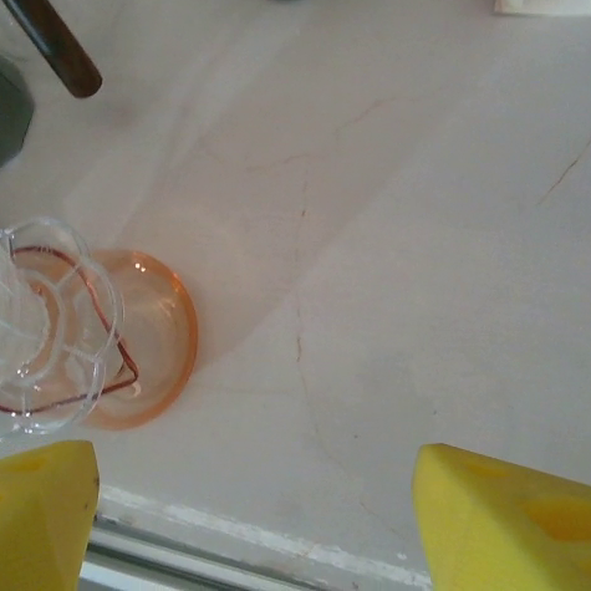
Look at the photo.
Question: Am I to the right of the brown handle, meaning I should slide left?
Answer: Yes

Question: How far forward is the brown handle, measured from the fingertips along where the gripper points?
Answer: 0.22 m

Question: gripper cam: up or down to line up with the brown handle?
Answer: Up

